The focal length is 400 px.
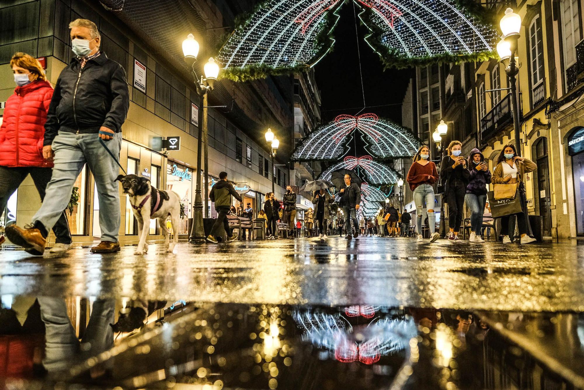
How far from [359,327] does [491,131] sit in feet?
80.8

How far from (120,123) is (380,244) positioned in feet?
20.4

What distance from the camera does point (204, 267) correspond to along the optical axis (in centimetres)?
301

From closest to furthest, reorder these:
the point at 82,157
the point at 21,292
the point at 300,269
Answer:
the point at 21,292
the point at 300,269
the point at 82,157

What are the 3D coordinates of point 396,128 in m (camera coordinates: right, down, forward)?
(6.07, -3.87, 23.28)

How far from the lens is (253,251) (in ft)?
18.9

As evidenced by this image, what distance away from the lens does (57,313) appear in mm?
1231

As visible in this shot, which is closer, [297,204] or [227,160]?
[227,160]

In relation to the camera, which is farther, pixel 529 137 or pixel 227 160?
pixel 227 160

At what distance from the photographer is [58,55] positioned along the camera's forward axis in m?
13.0

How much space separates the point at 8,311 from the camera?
1.29m

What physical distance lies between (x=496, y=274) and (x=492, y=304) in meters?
1.16

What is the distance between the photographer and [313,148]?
27219mm

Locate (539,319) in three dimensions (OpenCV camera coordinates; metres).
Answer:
(0.69, 0.35, 1.13)

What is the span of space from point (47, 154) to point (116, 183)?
0.81 metres

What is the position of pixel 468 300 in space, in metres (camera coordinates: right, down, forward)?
(0.64, 0.38, 1.46)

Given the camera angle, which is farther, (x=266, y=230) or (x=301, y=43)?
(x=266, y=230)

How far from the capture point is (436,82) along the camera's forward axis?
48.1 m

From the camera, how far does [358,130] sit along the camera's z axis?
27219 mm

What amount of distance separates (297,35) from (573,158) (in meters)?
11.3

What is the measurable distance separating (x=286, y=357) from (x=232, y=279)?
1.47 metres

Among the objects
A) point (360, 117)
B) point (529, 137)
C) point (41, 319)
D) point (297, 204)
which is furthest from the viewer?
point (297, 204)

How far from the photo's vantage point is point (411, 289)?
1.77 m
